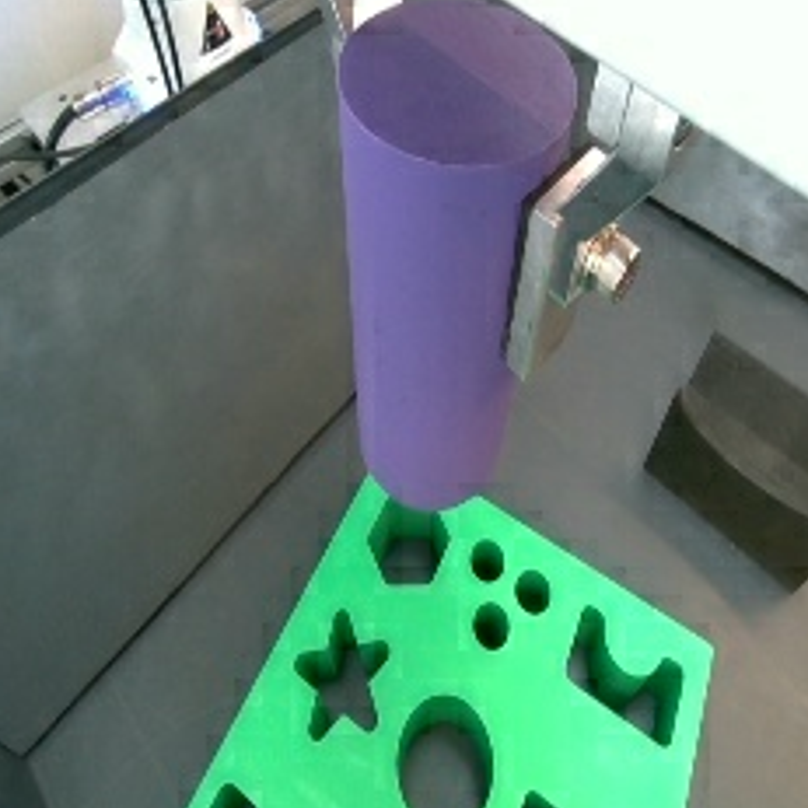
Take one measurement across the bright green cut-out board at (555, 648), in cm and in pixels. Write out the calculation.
Actual span ≈ 25.8 cm
Edges: (274, 648), (708, 648)
Apparent span = 708 - 274 = 434 px
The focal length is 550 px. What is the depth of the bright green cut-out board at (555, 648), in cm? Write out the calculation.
Depth = focal length × actual span / apparent span = 550 × 25.8 / 434 = 32.7 cm
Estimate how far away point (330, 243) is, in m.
0.46
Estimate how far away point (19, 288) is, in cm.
33.9
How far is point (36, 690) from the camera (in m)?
0.35
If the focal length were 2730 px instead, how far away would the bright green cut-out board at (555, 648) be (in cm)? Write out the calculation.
Depth = focal length × actual span / apparent span = 2730 × 25.8 / 434 = 162.3 cm
